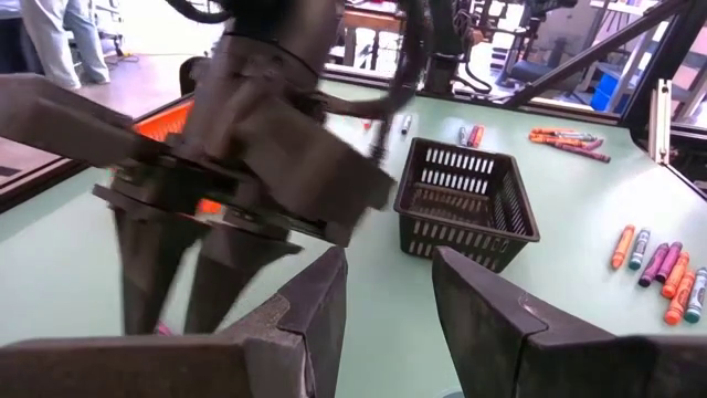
If a wipe transition reveals the image starting from the left edge, is the gripper revealed after or before the purple crayon @ (652,270)? Answer: before
If the gripper moves right in the camera's view, relative to the purple crayon @ (652,270) is it heading toward it or away from it? Answer: toward it
